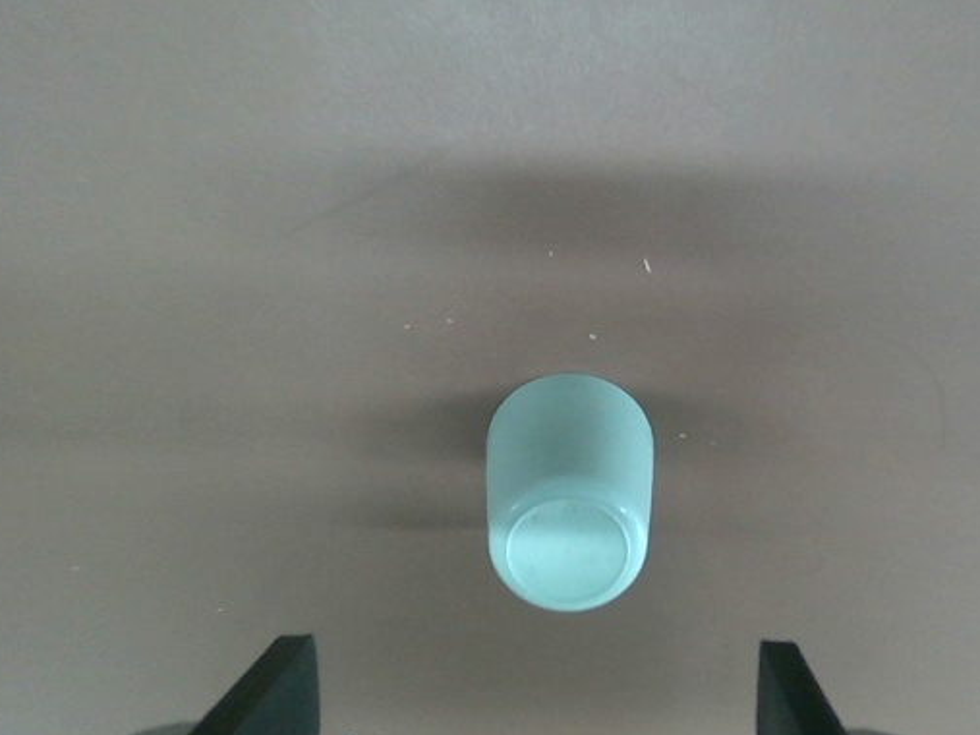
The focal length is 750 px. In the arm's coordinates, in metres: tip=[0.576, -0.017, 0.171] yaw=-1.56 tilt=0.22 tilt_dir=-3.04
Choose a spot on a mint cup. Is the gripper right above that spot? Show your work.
Mint cup: pixel (569, 519)
Going straight down, the gripper lands at: (554, 453)
Error right in the picture ~ 0.005 m
Error up in the picture ~ -0.016 m
Picture right, in the arm's axes = (cos(yaw), sin(yaw)) = (cos(-1.56), sin(-1.56)) = (0.011, -1.000)
Picture up, in the arm's axes = (-sin(yaw), cos(yaw)) = (1.000, 0.011)
Move = error right * picture right + error up * picture up = 0.005 * (0.011, -1.000) + (-0.016) * (1.000, 0.011) = (-0.016, -0.005) m
New position = tip + move = (0.576, -0.017) + (-0.016, -0.005) = (0.560, -0.022) m
Distance to move = sqrt((-0.016)**2 + (-0.005)**2) = 0.017 m
Lined up (within 0.02 m)? 0.017 < 0.02, so yes
